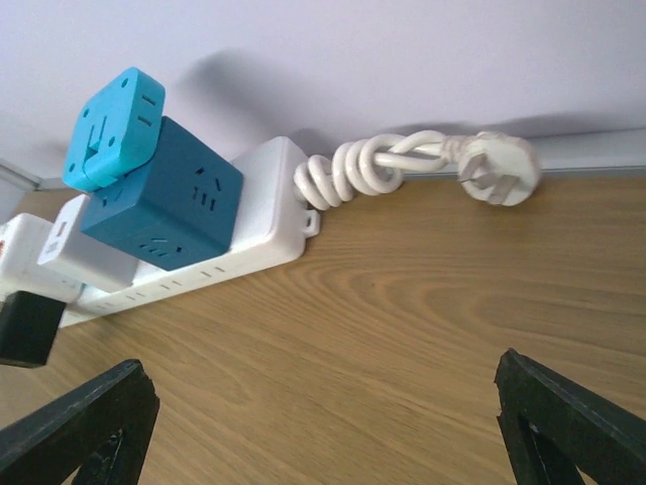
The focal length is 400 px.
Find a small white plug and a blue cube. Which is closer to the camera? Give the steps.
Small white plug: pixel (499, 169), depth: about 16.4 cm
Blue cube: pixel (169, 214), depth: about 19.5 cm
Depths: 16.4 < 19.5
Answer: small white plug
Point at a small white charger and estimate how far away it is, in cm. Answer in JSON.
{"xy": [71, 253], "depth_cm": 24.3}
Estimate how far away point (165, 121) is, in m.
0.205
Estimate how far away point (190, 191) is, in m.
0.209
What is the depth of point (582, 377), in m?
0.132
